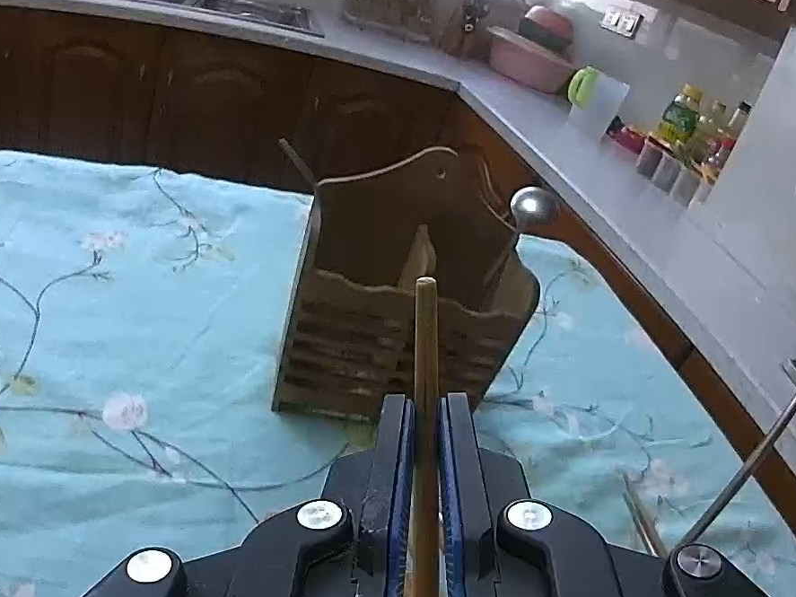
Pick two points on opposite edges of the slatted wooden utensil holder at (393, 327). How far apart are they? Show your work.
Physical span ≈ 14.7 cm
Edges: (298, 269), (535, 303)
Span in the image = √((535 − 298)² + (303 − 269)²) = 239 px
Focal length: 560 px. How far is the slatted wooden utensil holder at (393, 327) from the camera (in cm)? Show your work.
Depth = focal length × physical span / span in the image = 560 × 14.7 / 239 = 34.4 cm
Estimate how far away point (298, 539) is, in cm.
6.9
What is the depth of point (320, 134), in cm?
129.5
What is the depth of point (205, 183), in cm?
56.3
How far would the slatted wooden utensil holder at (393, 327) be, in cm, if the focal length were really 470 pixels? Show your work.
Depth = focal length × physical span / span in the image = 470 × 14.7 / 239 = 28.9 cm
